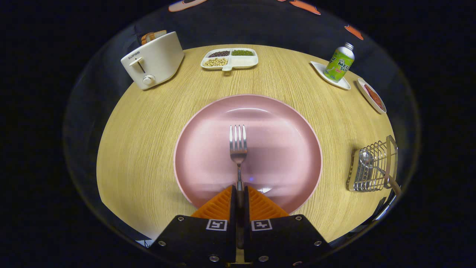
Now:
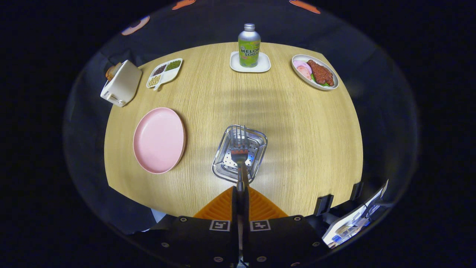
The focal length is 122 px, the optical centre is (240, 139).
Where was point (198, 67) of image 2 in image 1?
[282, 65]
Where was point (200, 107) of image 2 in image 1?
[312, 112]
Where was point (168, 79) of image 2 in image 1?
[244, 65]
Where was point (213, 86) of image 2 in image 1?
[315, 91]
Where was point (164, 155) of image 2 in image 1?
[264, 186]
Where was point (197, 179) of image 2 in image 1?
[317, 216]
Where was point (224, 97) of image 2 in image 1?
[332, 107]
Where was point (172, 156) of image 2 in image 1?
[285, 188]
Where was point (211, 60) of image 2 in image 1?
[292, 62]
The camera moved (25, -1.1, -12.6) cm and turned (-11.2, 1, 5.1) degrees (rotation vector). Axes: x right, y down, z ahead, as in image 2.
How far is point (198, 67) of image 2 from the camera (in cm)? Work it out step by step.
Match in image 1: (282, 65)
Lens distortion: too large to triangulate
Depth ≈ 35.8 cm
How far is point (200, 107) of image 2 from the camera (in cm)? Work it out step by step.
Match in image 1: (312, 112)
Lens distortion: too large to triangulate
Depth ≈ 32.3 cm
